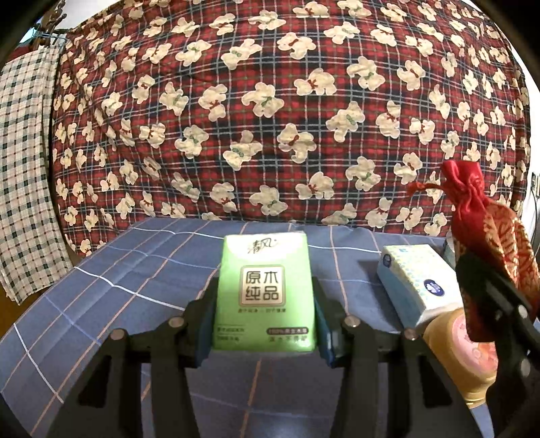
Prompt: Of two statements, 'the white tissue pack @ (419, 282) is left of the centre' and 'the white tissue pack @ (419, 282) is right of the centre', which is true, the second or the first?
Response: The second.

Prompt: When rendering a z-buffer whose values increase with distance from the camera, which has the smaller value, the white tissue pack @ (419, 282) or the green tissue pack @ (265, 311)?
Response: The green tissue pack.

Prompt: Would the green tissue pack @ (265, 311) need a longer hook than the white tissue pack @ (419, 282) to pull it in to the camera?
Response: No.

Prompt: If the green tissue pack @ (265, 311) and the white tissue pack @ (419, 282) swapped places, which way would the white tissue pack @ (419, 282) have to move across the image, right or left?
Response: Left.

